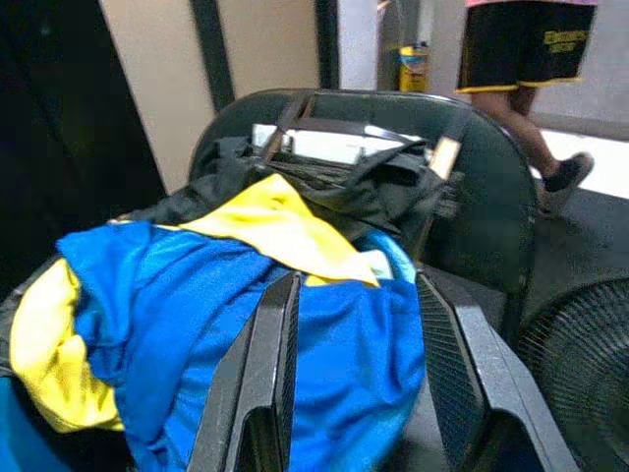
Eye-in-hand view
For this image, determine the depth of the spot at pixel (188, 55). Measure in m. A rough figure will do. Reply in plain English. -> From the viewpoint of this photo, the spot at pixel (188, 55) is 0.71 metres away.
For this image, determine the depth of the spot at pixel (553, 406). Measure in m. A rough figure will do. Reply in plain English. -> From the viewpoint of this photo, the spot at pixel (553, 406) is 0.44 metres away.
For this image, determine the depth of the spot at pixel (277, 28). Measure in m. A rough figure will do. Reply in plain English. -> From the viewpoint of this photo, the spot at pixel (277, 28) is 0.84 metres away.
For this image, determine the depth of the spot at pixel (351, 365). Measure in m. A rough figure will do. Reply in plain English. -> From the viewpoint of this photo, the spot at pixel (351, 365) is 0.24 metres away.
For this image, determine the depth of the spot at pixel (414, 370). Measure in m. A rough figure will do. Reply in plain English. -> From the viewpoint of this photo, the spot at pixel (414, 370) is 0.22 metres away.
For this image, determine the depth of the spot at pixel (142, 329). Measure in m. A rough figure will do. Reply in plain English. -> From the viewpoint of this photo, the spot at pixel (142, 329) is 0.29 metres away.
